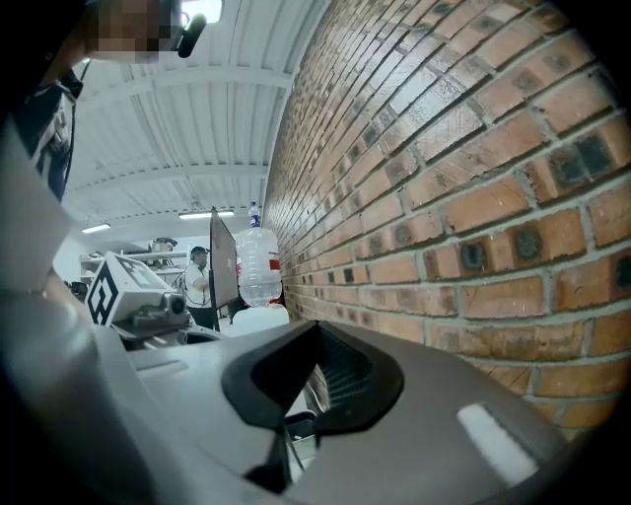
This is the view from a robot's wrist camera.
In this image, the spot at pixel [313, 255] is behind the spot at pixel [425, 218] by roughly 43.6 cm.
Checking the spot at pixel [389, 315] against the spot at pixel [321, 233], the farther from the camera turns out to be the spot at pixel [321, 233].
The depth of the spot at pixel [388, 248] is 28.0 cm.
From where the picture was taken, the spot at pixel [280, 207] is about 124.1 cm away.
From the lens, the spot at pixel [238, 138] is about 159.2 cm away.
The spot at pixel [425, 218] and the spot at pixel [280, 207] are 119.2 cm apart.
